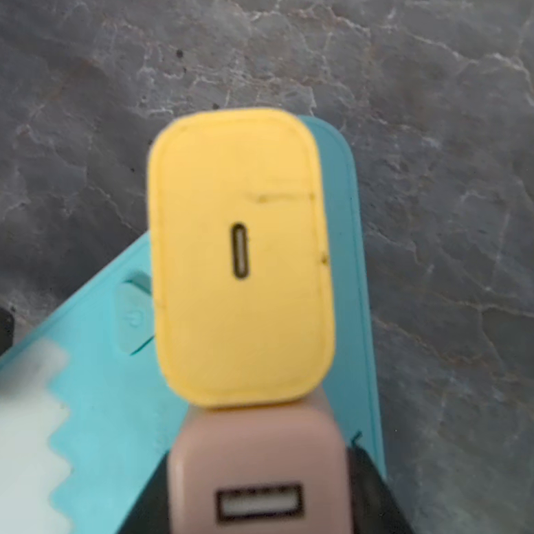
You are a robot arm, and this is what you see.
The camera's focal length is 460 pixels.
width of the yellow plug in scene: 0.027 m.
